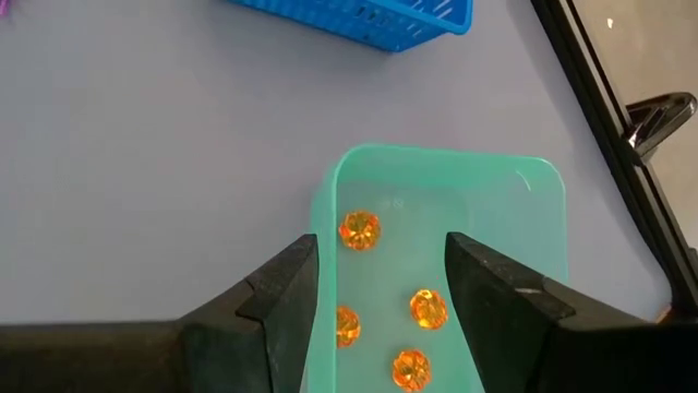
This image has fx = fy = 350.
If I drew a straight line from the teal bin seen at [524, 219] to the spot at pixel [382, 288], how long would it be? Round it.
Around 9 cm.

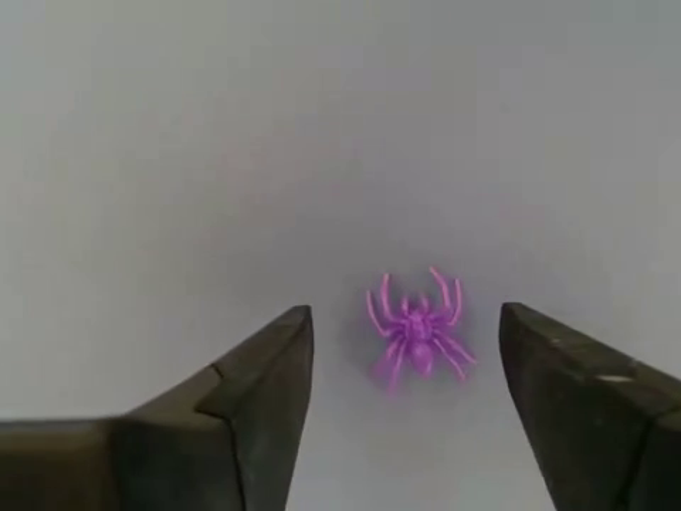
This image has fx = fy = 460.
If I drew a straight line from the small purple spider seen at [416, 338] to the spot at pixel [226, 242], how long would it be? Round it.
Around 5 cm.

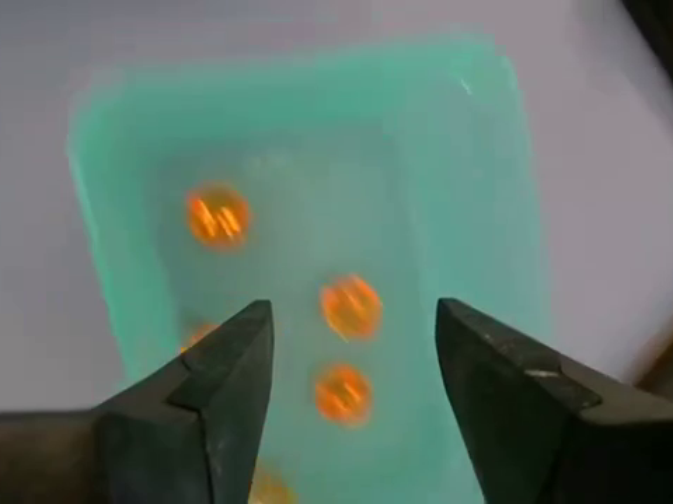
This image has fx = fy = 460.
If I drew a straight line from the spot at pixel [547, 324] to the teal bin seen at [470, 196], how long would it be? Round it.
Around 7 cm.

